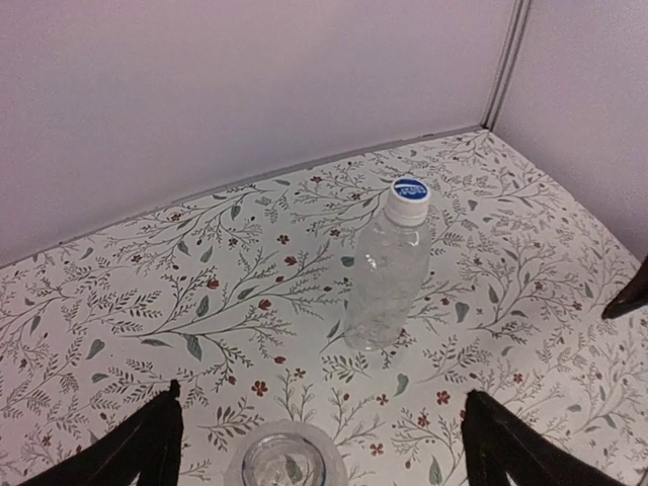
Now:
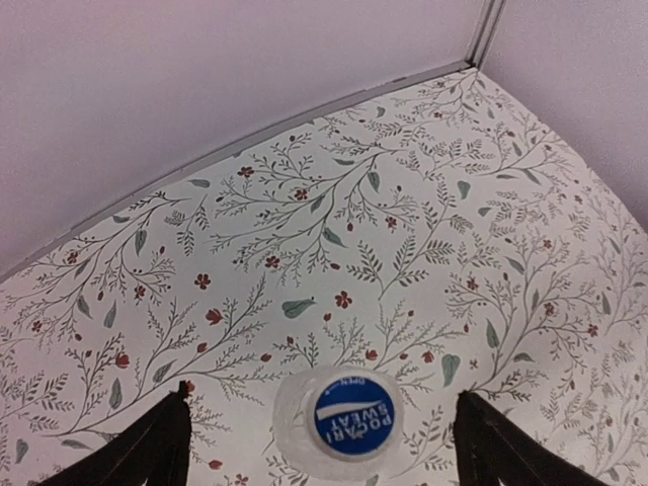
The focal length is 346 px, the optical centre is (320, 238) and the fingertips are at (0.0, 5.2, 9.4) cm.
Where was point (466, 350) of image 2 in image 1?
[473, 301]
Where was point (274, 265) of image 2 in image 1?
[336, 235]
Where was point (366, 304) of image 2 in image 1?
[400, 264]
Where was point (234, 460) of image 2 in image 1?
[295, 357]
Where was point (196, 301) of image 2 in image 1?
[278, 250]
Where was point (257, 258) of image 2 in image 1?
[324, 230]
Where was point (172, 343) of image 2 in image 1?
[256, 275]
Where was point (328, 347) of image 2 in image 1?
[373, 287]
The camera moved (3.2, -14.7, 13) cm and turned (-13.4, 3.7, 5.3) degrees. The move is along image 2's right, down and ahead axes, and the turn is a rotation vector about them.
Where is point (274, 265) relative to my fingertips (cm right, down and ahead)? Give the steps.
Same point in image 1: (336, 235)
Lens distortion: small
With the camera's turn undone = (336, 235) rotated by (13.4, -3.7, -5.3) degrees = (310, 152)
Shift in y = 152 - 265 = -113 px
Pixels from centre = 152 - 238 = -86 px
Depth = (focal length · move down - pixels from centre · move ahead) / shift = (346 · (-14.7) - (-86) · 13) / (-113) = (-5086.2 - (-1118)) / (-113) = -3968.2 / (-113) = 35.1 cm
Right of the camera = (x - centre x) · depth / focal length = (274 - 320) · 35.1 / 346 = -4.7 cm
Down from the camera = (y - centre y) · depth / focal length = (265 - 238) · 35.1 / 346 = 2.7 cm
Offset = (right, down, depth) - fingertips = (-4.7, 2.7, 35.1) - (0.0, 5.2, 9.4) = (-4.7, -2.5, 25.7) cm
Between the fingers? no
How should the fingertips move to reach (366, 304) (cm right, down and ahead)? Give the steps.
Same point in image 1: (400, 264)
Lens distortion: small
With the camera's turn undone = (400, 264) rotated by (13.4, -3.7, -5.3) degrees = (376, 176)
Shift in y = 176 - 304 = -128 px
Pixels from centre = 176 - 238 = -62 px
Depth = (focal length · move down - pixels from centre · move ahead) / shift = (346 · (-14.7) - (-62) · 13) / (-128) = (-5086.2 - (-806)) / (-128) = -4280.2 / (-128) = 33.4 cm
Right of the camera = (x - centre x) · depth / focal length = (366 - 320) · 33.4 / 346 = 4.4 cm
Down from the camera = (y - centre y) · depth / focal length = (304 - 238) · 33.4 / 346 = 6.4 cm
Offset = (right, down, depth) - fingertips = (4.4, 6.4, 33.4) - (0.0, 5.2, 9.4) = (4.4, 1.2, 24.0) cm
Between the fingers? no
